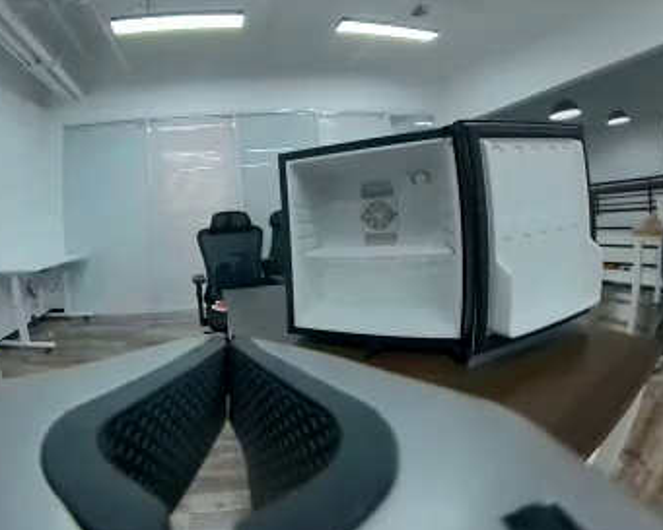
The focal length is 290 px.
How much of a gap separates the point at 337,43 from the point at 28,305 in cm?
511.7

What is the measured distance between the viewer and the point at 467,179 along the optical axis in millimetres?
574

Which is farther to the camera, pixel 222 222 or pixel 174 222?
pixel 174 222

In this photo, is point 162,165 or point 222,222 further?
point 162,165

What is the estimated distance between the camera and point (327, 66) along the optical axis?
3648 millimetres

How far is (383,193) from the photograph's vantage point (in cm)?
85.5

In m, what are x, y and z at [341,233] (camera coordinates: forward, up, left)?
(0.909, 0.092, -0.031)

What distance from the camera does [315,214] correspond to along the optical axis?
2.883ft

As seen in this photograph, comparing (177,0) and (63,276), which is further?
(63,276)

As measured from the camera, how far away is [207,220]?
10.466 feet

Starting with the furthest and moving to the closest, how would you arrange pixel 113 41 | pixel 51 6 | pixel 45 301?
pixel 45 301 > pixel 113 41 > pixel 51 6

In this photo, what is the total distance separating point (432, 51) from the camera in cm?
382.9

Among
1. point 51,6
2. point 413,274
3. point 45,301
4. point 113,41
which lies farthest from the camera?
point 45,301

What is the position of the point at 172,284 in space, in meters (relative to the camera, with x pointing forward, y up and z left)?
(3.103, -0.291, 1.803)

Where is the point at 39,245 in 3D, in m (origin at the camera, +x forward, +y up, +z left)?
(2.289, 0.042, 3.228)

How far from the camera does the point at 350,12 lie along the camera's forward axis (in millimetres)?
2937

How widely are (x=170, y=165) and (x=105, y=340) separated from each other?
82.16 inches

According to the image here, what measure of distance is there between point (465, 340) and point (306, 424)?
646mm

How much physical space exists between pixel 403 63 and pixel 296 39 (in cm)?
179.7

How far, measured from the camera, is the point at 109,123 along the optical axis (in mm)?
2562

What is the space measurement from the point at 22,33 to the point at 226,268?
273.5cm

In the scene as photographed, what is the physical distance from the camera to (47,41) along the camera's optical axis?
1.672m

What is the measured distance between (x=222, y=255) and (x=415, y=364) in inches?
71.98
